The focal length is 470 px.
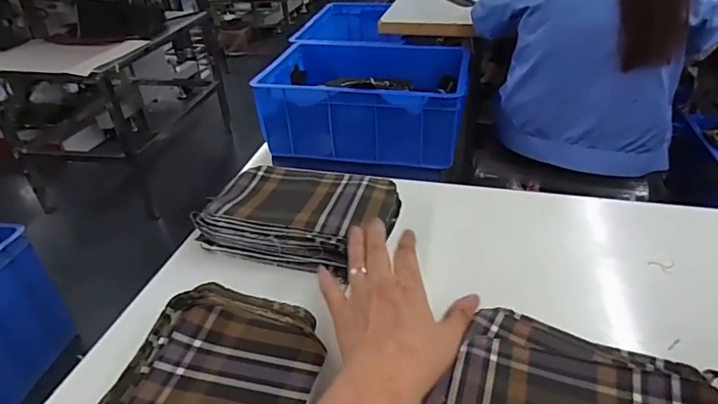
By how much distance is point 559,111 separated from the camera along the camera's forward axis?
1.02m

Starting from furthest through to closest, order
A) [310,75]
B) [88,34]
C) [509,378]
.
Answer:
[88,34], [310,75], [509,378]

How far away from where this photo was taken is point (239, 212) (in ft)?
1.73

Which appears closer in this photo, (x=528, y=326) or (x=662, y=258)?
(x=528, y=326)

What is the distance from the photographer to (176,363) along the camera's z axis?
395 millimetres

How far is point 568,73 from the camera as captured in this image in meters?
0.97

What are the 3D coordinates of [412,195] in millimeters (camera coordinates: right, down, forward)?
(64, -8, 566)

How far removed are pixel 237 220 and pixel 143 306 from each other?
0.12 m

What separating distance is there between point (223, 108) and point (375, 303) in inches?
91.06

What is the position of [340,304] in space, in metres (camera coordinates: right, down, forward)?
(-0.015, 0.084, 0.391)

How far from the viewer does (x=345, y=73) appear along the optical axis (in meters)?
1.44

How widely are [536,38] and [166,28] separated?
1649 mm

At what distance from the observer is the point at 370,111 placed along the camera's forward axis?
1.13 m

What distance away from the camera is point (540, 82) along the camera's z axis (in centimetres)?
102.1

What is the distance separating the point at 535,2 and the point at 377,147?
472 mm

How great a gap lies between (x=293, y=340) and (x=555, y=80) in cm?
84.5

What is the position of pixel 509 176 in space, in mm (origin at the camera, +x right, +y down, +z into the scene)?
(383, -65, 1192)

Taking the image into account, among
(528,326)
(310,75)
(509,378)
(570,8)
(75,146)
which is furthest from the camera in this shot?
(75,146)

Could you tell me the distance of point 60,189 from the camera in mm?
2076

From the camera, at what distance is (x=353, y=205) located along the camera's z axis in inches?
20.93

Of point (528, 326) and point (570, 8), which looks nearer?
point (528, 326)

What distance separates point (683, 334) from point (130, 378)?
0.47 meters

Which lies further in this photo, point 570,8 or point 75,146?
point 75,146
